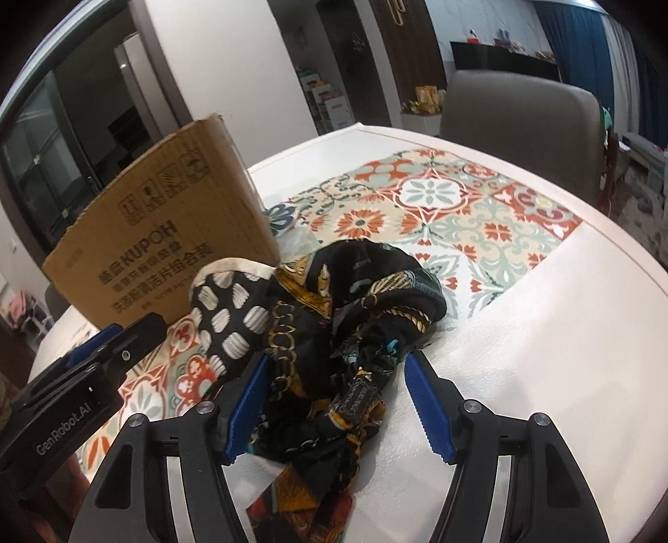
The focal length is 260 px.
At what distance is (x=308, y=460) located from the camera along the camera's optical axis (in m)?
0.096

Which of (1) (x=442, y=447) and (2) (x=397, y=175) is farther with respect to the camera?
(2) (x=397, y=175)

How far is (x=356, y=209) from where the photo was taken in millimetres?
274

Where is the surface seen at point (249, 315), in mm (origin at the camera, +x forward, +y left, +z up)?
(160, 58, -18)

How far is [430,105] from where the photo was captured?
177.0cm

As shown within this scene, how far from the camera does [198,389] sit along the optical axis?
0.558ft

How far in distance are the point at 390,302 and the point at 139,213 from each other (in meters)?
0.196

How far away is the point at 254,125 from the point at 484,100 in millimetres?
1186

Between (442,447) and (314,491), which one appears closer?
(442,447)

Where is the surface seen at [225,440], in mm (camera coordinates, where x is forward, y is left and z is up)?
(60, 33, -45)

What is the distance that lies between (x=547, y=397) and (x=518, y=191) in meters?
0.227

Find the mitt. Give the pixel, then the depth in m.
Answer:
[234, 313], 0.166 m

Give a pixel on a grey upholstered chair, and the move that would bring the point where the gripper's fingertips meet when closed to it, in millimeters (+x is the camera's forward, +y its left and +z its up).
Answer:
(518,109), offset (160, -321, 356)

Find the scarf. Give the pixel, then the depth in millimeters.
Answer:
(359, 318), 141 millimeters

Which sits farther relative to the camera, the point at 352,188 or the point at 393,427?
the point at 352,188

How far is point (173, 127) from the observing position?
102.3 centimetres

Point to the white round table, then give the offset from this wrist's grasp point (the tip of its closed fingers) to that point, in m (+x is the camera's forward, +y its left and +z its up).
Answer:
(543, 334), offset (-0.005, -0.131, 0.006)

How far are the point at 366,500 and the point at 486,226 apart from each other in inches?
9.01

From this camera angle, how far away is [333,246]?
0.480ft

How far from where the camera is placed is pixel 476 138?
0.396m

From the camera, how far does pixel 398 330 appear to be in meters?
0.130
